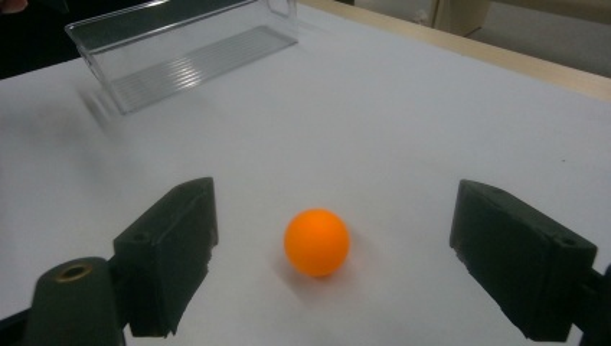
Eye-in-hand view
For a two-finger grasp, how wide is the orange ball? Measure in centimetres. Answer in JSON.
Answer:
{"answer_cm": 3.8}
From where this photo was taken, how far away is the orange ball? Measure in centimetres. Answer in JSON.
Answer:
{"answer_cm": 17.9}
